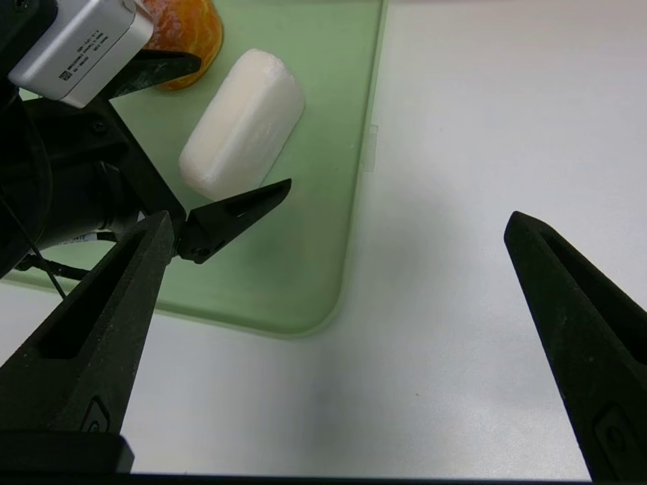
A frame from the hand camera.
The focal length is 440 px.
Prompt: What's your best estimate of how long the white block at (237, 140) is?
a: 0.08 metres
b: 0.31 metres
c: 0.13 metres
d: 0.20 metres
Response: a

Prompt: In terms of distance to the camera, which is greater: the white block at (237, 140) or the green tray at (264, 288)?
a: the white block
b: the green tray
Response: b

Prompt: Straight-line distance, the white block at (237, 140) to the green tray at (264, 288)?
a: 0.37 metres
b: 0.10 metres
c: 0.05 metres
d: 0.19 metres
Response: b

